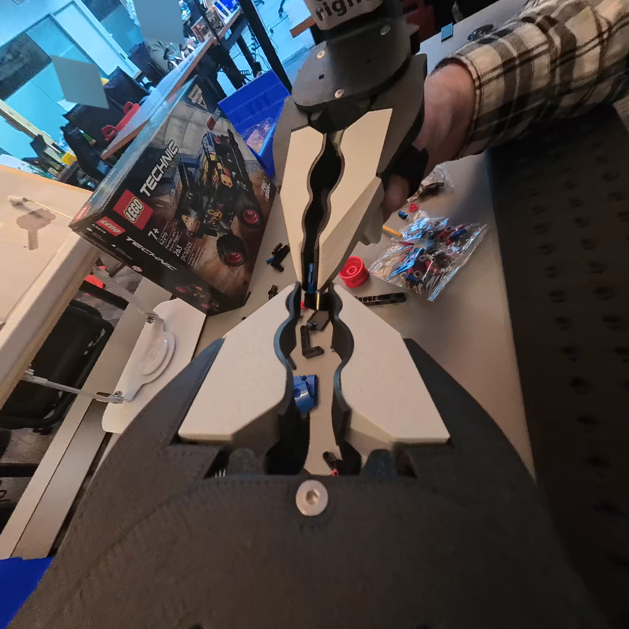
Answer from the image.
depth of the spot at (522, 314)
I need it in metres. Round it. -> 0.20m
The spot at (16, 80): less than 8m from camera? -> yes
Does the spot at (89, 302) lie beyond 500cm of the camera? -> no
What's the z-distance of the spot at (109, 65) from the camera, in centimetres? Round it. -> 471cm
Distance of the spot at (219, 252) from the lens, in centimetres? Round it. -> 36cm
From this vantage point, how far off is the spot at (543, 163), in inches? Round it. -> 10in
